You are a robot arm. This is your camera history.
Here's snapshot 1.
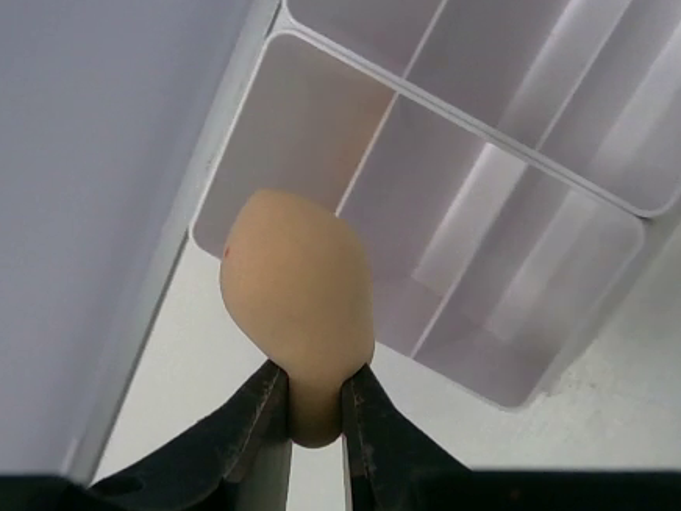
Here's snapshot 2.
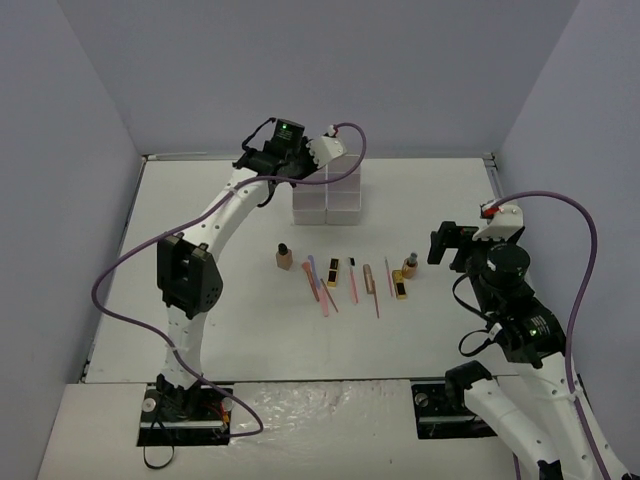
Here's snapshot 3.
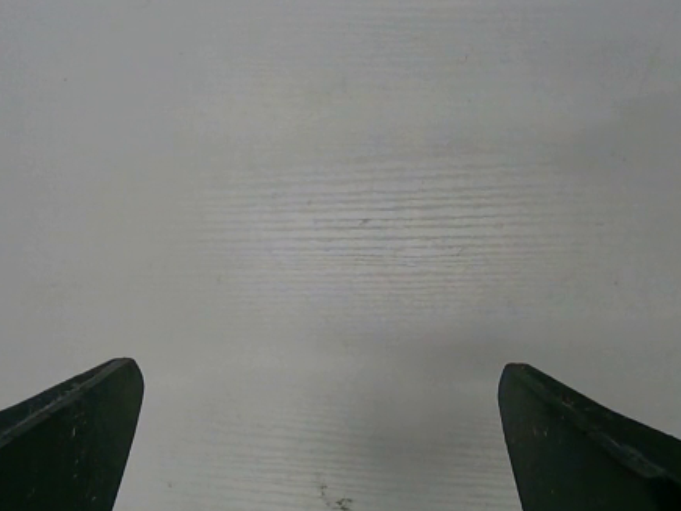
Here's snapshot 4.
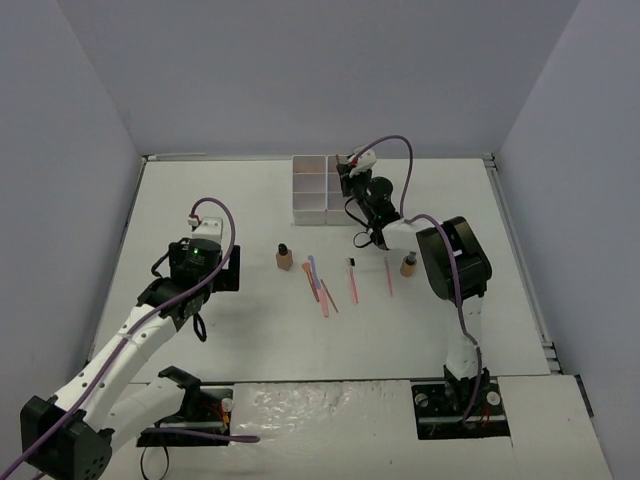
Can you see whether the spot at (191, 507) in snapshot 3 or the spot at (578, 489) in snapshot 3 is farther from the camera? The spot at (191, 507) in snapshot 3.
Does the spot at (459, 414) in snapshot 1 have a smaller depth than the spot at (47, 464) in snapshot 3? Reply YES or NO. NO.
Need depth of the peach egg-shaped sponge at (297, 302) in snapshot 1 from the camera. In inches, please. 5.0 in.
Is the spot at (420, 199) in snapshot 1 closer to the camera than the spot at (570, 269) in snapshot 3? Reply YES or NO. NO.
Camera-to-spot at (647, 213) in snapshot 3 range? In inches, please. 10.3 in.
